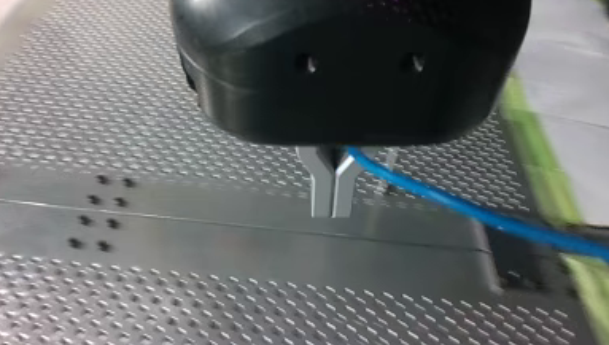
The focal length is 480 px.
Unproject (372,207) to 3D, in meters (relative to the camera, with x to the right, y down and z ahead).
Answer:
(0.082, 0.042, 0.579)

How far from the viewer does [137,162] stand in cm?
59.1

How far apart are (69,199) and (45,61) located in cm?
28.0

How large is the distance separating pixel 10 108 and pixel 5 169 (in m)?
0.112

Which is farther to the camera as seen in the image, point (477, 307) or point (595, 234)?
point (595, 234)

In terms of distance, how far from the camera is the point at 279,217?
55.5 centimetres

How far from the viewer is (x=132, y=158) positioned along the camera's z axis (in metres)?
0.595

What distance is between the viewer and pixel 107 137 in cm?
61.6

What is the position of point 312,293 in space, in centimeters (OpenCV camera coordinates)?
(0.8, 12.3, 49.0)

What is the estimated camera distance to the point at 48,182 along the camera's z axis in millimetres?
556

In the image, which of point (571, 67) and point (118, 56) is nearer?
point (118, 56)

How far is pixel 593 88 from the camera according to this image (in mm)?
817

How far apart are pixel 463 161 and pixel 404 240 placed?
168 mm

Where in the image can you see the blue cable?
[465, 210]

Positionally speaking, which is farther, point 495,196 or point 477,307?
point 495,196

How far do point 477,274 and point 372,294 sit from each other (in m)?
0.122

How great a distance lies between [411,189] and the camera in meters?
0.583

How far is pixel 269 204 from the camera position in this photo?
566 millimetres
